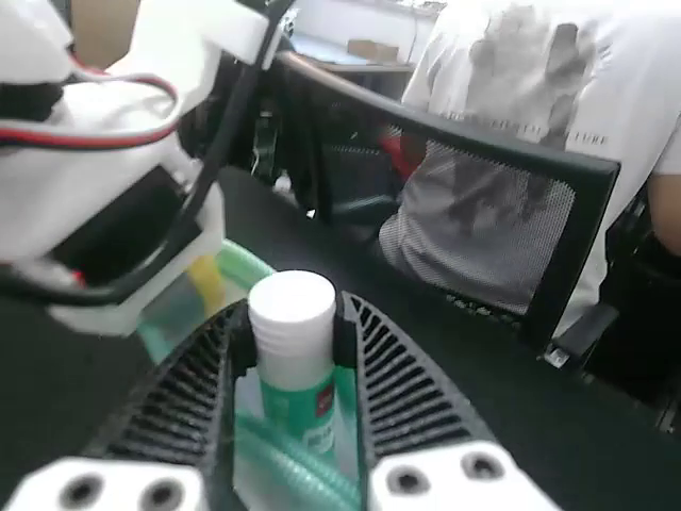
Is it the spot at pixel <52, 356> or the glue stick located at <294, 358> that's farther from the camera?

The spot at pixel <52, 356>

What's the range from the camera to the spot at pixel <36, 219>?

About 119 mm

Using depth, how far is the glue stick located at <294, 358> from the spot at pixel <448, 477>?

About 58 mm

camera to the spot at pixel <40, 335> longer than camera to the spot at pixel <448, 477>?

Yes

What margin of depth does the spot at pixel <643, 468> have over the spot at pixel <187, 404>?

About 275 mm

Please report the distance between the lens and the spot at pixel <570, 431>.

About 391 mm

